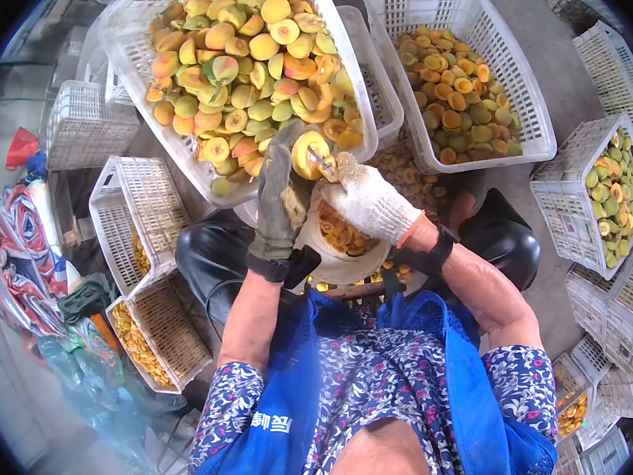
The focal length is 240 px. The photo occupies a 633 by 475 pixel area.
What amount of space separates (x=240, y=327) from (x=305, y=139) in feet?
0.86

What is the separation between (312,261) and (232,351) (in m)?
0.18

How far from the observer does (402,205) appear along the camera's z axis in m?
0.26

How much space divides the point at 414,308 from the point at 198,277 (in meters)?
0.36

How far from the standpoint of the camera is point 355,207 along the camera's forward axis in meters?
0.27

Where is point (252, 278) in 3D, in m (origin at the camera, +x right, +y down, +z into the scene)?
(-0.084, 0.054, 0.312)

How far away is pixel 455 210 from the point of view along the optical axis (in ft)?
2.01

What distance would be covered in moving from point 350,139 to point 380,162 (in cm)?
27.2

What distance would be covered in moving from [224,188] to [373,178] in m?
0.33

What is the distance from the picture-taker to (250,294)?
0.31 meters

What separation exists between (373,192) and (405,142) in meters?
0.47

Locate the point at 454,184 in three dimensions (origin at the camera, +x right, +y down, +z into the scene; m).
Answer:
(0.413, -0.162, 0.637)

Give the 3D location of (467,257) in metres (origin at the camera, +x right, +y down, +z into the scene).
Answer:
(0.178, 0.022, 0.248)

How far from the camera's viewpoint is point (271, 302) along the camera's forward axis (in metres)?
0.33

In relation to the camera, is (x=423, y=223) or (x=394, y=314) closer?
(x=423, y=223)

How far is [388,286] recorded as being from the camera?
0.48 meters

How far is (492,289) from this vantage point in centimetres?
22.8

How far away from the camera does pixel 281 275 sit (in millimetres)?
316

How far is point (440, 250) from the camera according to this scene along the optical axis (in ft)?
0.82
